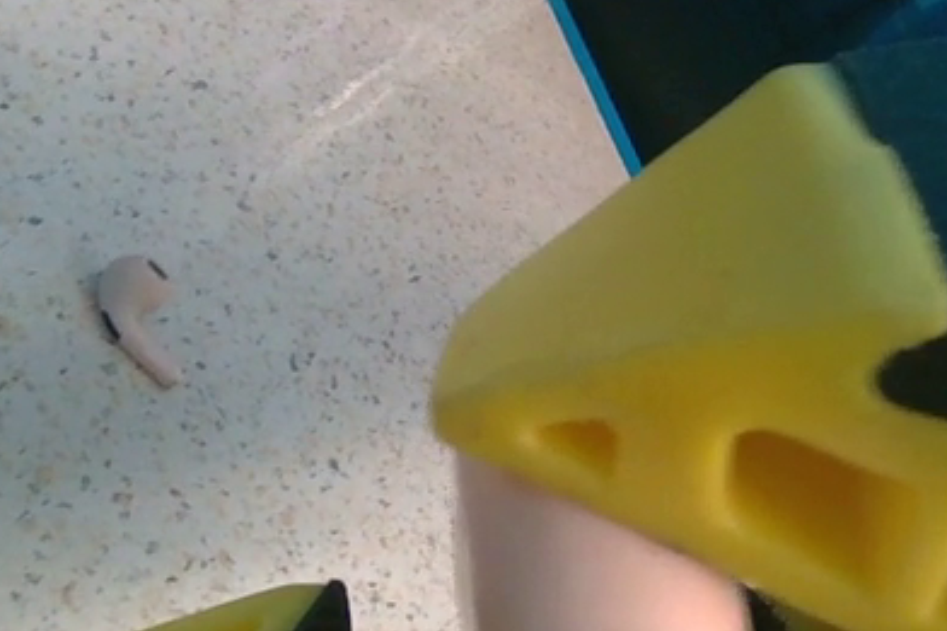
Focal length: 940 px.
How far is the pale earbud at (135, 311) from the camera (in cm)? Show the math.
Real span: about 2.7 cm
Endpoints: (129, 256), (142, 367)
Apparent span = sqrt((142 - 129)^2 + (367 - 256)^2) = 112 px
Distance from the camera = focal length * real span / apparent span = 940 * 2.7 / 112 = 22.7 cm
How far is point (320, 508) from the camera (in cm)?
25.4
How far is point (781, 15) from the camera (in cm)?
68.1
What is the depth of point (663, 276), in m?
0.061
